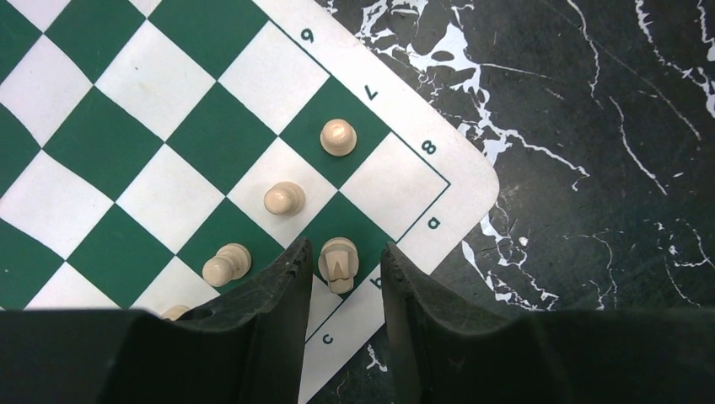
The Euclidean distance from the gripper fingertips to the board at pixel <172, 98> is 10.3 centimeters.
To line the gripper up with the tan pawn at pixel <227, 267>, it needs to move 4.7 centimeters left.
